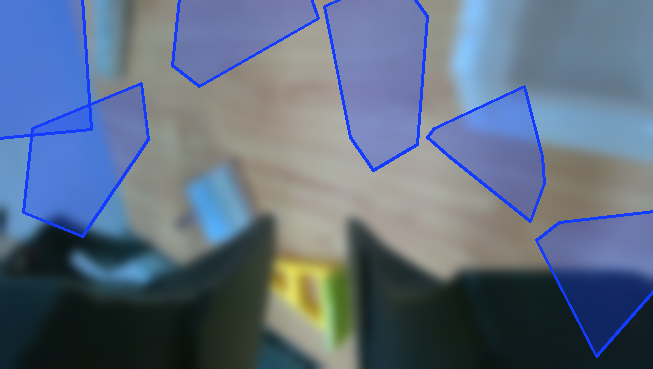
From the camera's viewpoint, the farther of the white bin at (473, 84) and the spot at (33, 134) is the spot at (33, 134).
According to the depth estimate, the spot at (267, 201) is 414 mm from the camera.
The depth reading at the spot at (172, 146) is 523 mm.
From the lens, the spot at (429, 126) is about 255 mm away.
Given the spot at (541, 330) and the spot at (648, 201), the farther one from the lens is the spot at (648, 201).
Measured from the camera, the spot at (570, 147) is 203 mm away.
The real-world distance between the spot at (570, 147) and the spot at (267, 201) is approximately 310 mm.
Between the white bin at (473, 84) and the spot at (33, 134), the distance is 810 mm.
